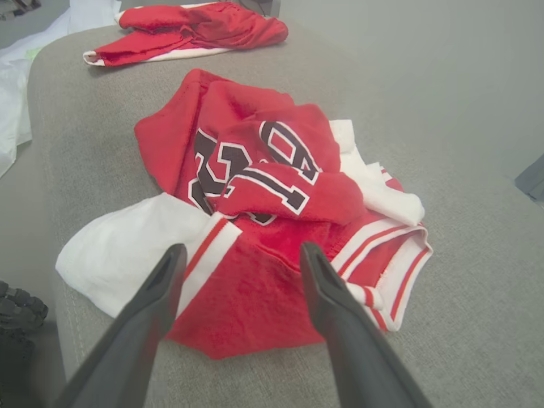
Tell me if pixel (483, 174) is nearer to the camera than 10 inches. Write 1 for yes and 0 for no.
0

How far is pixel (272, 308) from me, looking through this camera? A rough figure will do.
about 6 inches

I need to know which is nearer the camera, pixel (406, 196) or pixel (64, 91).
pixel (406, 196)

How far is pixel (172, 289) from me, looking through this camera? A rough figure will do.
about 3 inches

